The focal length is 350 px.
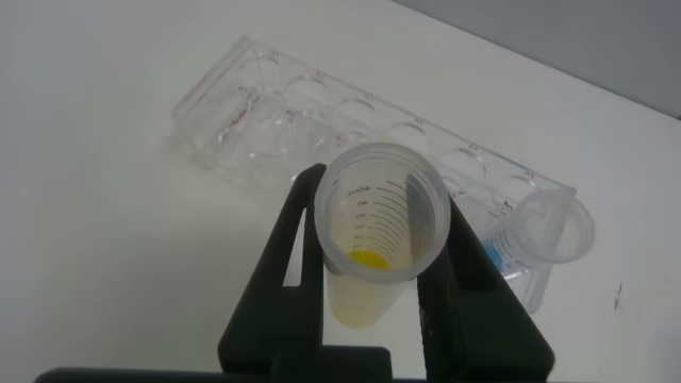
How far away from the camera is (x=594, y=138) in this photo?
0.302 m

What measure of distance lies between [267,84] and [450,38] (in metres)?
0.189

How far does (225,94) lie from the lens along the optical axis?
1.018 feet

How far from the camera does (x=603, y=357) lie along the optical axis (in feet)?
0.757

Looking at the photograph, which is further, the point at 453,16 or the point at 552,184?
the point at 453,16

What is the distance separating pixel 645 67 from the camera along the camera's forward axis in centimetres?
29.5

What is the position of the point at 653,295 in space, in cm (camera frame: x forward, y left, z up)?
(24.9, -23.0, -7.3)

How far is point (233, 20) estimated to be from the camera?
348 mm

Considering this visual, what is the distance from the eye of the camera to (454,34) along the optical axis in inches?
13.70

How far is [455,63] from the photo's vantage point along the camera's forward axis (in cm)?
33.3

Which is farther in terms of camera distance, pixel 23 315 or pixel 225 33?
pixel 225 33

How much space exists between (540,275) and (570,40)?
21.6 cm

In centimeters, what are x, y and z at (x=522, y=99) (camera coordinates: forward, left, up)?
(31.7, -17.1, 8.9)

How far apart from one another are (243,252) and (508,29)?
1.042 ft

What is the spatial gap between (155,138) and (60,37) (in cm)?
16.3

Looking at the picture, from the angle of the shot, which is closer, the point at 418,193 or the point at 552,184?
the point at 418,193

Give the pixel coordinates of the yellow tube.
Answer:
(379, 230)

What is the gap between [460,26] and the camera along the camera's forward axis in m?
0.350
